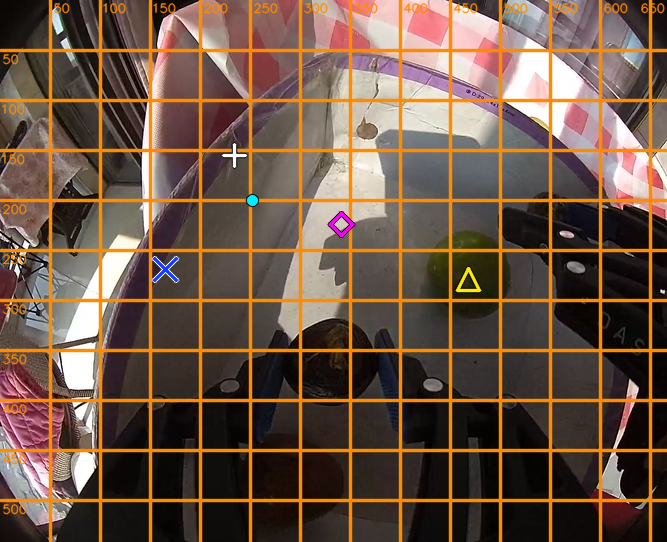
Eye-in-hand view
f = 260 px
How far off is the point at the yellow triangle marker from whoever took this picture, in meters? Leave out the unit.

0.147

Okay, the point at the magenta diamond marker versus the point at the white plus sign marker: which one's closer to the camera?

point at the white plus sign marker

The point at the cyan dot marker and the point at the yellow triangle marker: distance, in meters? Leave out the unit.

0.140

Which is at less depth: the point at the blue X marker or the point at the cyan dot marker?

point at the blue X marker

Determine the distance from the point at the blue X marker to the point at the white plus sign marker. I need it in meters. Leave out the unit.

0.060

